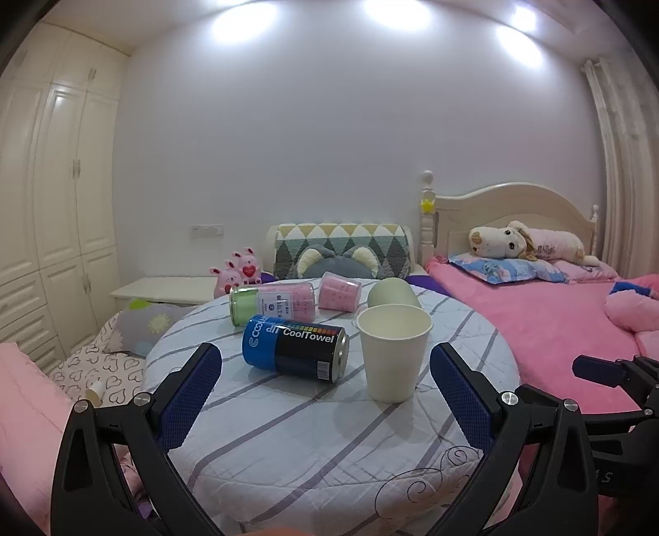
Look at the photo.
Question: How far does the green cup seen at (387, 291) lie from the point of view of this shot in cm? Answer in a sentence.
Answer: In this image, the depth of the green cup seen at (387, 291) is roughly 35.8 cm.

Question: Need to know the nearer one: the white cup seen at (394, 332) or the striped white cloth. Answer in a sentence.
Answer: Out of the white cup seen at (394, 332) and the striped white cloth, closest to the camera is the striped white cloth.

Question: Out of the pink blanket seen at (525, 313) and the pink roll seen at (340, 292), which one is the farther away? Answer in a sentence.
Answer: Of the pink blanket seen at (525, 313) and the pink roll seen at (340, 292), the more remote from the camera is the pink blanket.

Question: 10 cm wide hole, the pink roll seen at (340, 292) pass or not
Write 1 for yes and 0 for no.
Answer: 1

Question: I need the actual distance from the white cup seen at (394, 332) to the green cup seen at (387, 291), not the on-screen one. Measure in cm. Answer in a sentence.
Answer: The actual distance between the white cup seen at (394, 332) and the green cup seen at (387, 291) is close to 11.0 cm.

